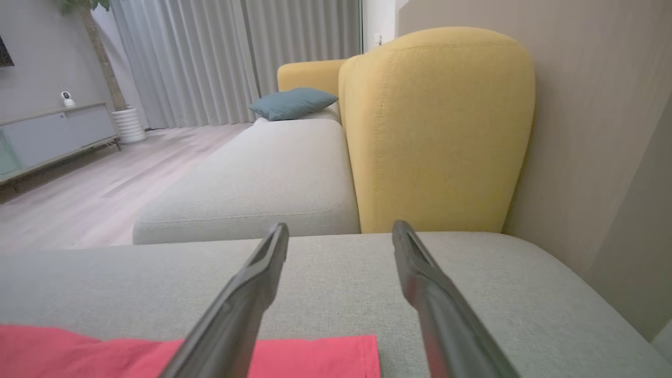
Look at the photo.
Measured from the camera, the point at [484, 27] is 61.8 centimeters away.
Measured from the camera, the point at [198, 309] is 30.1 centimeters away.
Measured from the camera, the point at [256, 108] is 170.9 centimeters away.
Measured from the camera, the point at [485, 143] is 45.4 centimeters away.
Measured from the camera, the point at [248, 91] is 344.1 centimeters away.
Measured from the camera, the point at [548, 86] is 43.6 centimeters away.
